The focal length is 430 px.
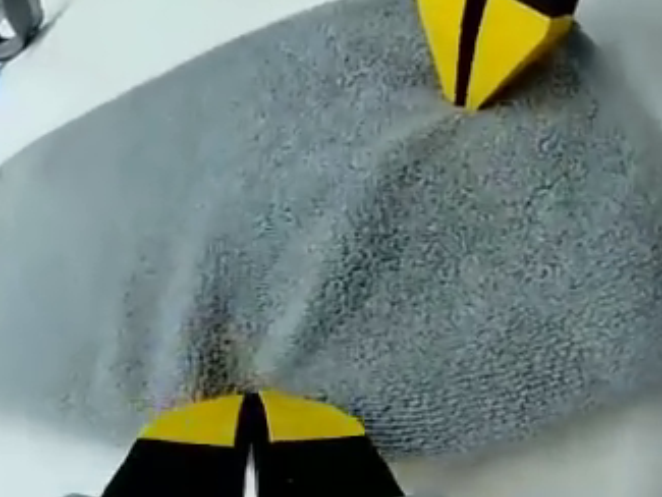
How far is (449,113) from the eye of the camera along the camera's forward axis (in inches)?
5.41

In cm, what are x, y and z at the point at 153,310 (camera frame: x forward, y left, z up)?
(14.5, 6.3, -2.4)

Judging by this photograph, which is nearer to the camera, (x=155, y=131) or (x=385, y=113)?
(x=385, y=113)

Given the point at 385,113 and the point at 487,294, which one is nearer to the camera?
the point at 487,294

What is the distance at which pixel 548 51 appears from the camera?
13.3 cm

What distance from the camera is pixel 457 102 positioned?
139mm

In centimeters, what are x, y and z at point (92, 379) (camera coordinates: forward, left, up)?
(14.3, 8.9, -5.4)

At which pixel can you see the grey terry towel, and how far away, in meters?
(345, 243), 0.130 meters

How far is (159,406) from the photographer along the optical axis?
0.420 feet

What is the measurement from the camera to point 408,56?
0.502 ft

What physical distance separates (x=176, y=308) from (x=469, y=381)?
0.320 feet

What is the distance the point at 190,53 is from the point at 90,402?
20.3 centimetres

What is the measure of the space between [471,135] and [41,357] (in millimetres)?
196

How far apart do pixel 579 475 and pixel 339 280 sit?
0.303 ft

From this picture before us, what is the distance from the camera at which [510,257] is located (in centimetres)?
11.3

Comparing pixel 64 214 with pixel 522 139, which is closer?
pixel 522 139

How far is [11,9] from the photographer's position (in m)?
0.378

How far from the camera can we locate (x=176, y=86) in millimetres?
197
